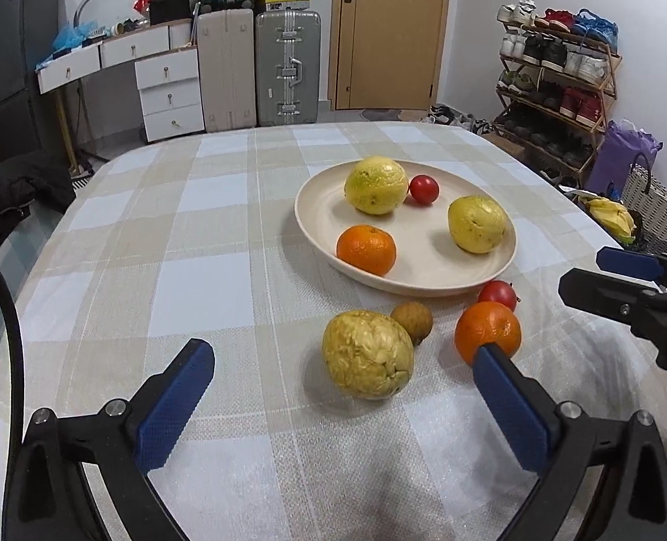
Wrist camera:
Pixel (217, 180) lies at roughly 0.40 metres from the camera.
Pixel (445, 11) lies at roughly 2.29 metres from the camera.
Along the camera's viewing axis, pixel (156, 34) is 1.21 metres out.
